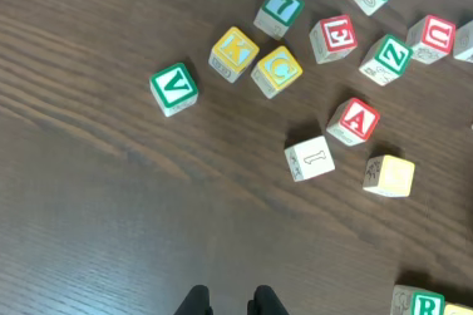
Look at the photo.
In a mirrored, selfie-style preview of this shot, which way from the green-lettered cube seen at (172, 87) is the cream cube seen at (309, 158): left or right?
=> left
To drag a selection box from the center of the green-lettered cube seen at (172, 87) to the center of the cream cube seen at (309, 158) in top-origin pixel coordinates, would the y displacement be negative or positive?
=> positive
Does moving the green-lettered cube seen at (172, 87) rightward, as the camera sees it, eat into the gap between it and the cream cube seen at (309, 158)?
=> yes
